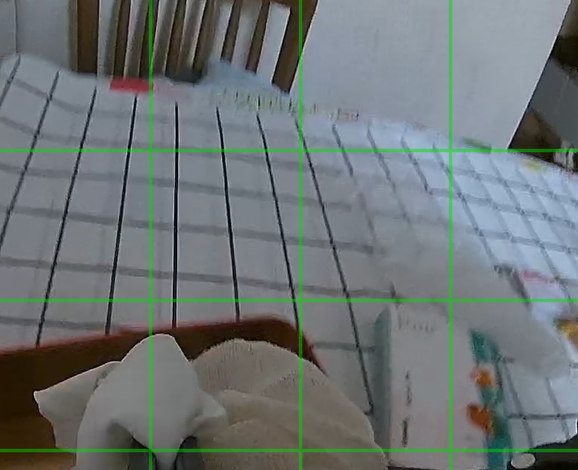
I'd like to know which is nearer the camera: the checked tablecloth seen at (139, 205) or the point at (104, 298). The point at (104, 298)
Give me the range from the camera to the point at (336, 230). 43.4 cm
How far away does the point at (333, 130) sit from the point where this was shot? 55.5 cm
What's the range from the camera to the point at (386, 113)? 140.2 cm
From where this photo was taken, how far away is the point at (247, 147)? 48.9 cm
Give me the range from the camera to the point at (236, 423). 15.0 cm
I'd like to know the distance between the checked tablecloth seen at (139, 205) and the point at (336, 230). 14.9 cm
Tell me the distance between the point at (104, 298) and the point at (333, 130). 31.2 cm
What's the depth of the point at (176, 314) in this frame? 32.9 cm
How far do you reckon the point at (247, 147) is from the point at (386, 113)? 98.5 cm
